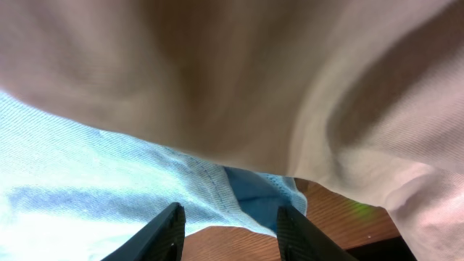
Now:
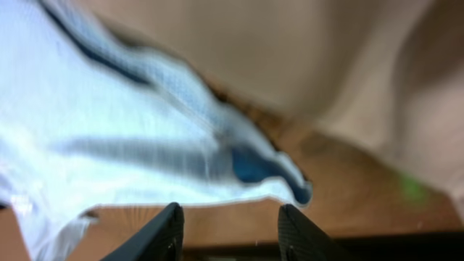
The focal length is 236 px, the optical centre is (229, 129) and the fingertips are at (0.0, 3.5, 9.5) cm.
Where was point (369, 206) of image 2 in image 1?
[328, 227]
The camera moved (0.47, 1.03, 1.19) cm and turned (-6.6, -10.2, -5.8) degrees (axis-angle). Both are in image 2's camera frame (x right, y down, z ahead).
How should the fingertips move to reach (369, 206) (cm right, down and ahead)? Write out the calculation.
Match in image 1: (328, 227)
Lens distortion: small
With the camera's turn undone = (328, 227) rotated by (6.6, 10.2, 5.8) degrees = (366, 216)
Shift in y = 216 - 206 = 10 px
Pixels from centre = 216 - 129 = 87 px
Depth = (focal length * move down - pixels from centre * move ahead) / shift = (236 * 1.03 - 87 * 1.19) / 10 = (243.08 - 103.53) / 10 = 139.55 / 10 = 14.0 cm
Right of the camera = (x - centre x) * depth / focal length = (369 - 229) * 14.0 / 236 = 8.3 cm
Down from the camera = (y - centre y) * depth / focal length = (206 - 129) * 14.0 / 236 = 4.6 cm
From the fingertips = (right, down, depth) - fingertips = (8.3, 4.6, 14.0) - (0.0, 3.5, 9.5) = (8.3, 1.1, 4.5) cm
Between the fingers? no
